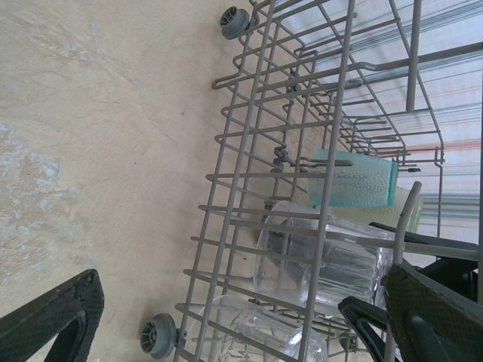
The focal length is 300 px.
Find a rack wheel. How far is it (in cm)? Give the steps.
Pixel: (158, 332)
Endpoints: (140, 336), (176, 336)
Span in pixels = 176 − 140 = 36 px
Physical span ≈ 3.2 cm
Depth = focal length × physical span ÷ span in pixels = 300 × 3.2 ÷ 36 = 26.7 cm
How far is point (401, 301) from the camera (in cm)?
8.3
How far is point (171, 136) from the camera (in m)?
0.29
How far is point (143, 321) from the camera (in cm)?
26.3
